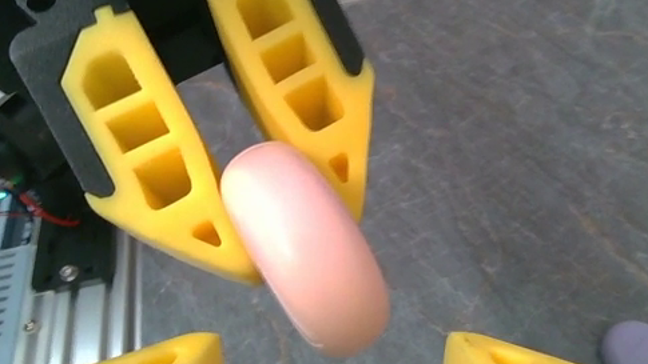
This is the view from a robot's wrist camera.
**Question:** Suppose the right side of the image were blacked out. Would the lilac puck be hidden?
**Answer:** yes

**Question:** Switching this landscape shot to portrait by rotating it 90 degrees to the left, is the pale pink earbud at (313,255) above or below the lilac puck?
**Answer:** below

